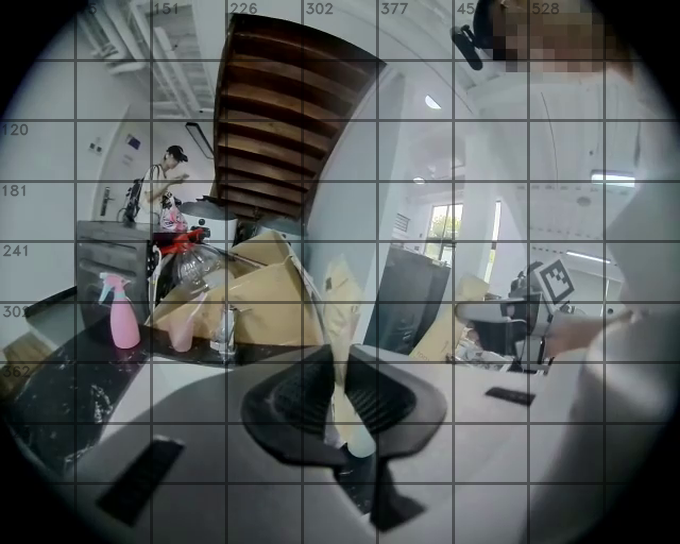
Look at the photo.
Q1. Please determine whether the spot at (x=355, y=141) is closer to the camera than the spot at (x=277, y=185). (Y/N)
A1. Y.

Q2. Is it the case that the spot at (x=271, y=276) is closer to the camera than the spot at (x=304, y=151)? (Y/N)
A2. Y.

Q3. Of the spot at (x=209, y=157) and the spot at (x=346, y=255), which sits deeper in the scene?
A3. spot at (x=209, y=157)

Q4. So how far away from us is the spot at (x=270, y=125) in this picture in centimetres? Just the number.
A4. 120

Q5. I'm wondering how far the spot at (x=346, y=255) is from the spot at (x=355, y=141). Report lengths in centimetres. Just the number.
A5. 126

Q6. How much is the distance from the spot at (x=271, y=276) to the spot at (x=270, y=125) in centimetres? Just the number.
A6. 171

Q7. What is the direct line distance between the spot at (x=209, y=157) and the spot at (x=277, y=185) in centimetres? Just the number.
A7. 177

